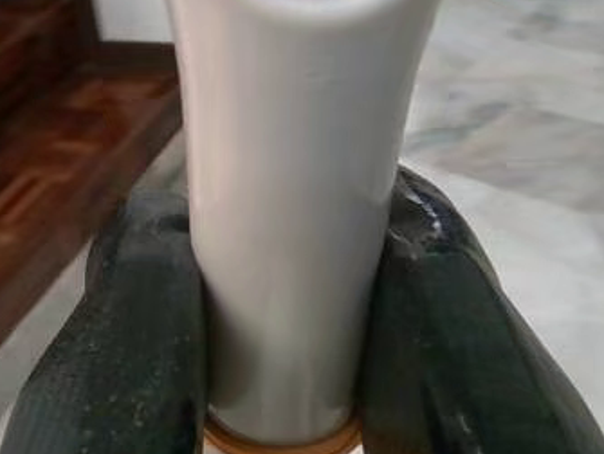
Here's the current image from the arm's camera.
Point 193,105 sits 7 centimeters from the camera.
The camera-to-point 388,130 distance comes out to 7 centimeters.
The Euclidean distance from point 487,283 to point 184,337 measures 3 centimeters.
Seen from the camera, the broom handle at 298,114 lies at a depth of 6 centimeters.
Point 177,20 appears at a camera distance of 6 centimeters.
